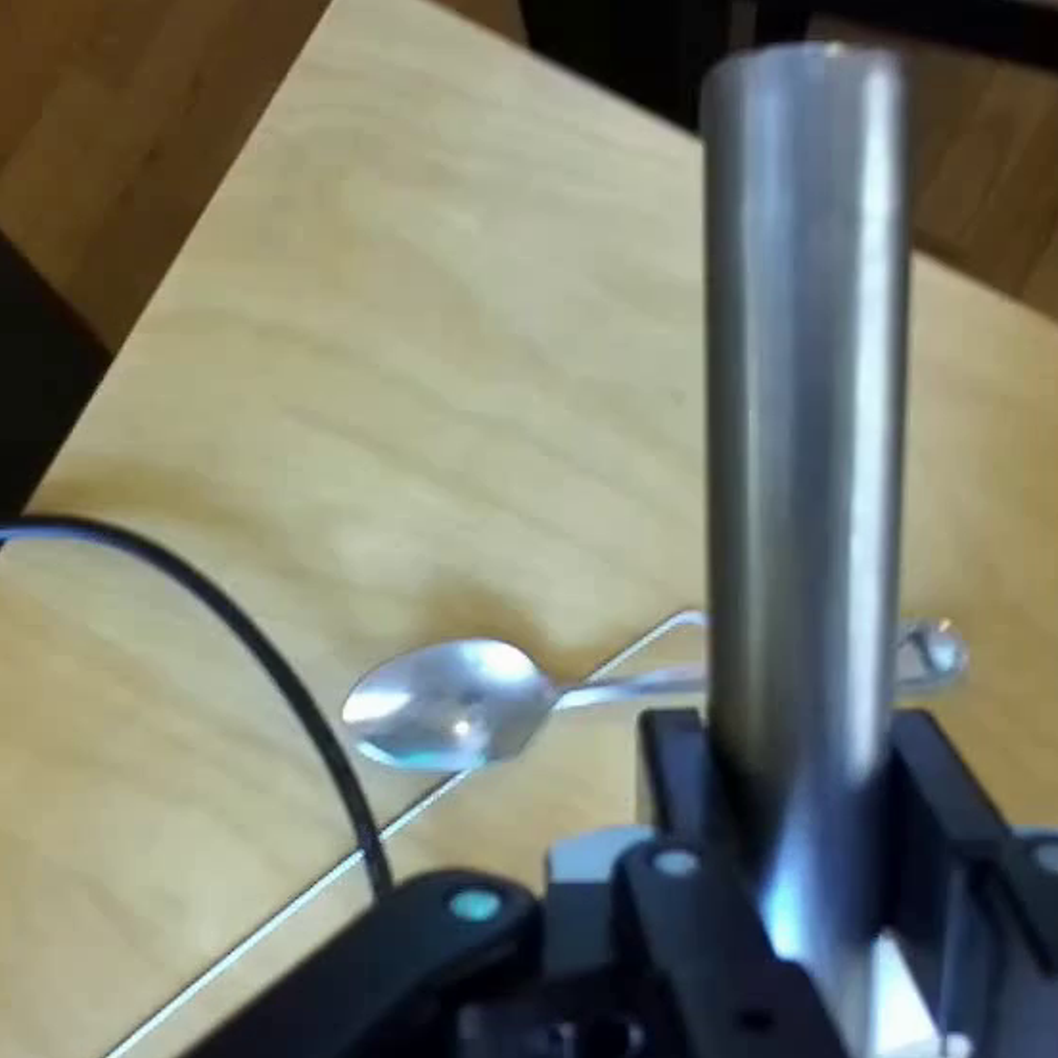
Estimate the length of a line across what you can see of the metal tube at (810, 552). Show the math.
Real size ≈ 1.9 cm
Edge pixels: (710, 553), (898, 552)
Size in pixels = √((898 − 710)² + (553 − 552)²) = 188 px
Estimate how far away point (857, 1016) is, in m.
0.16
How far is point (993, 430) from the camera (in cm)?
45.0
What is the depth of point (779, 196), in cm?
12.9
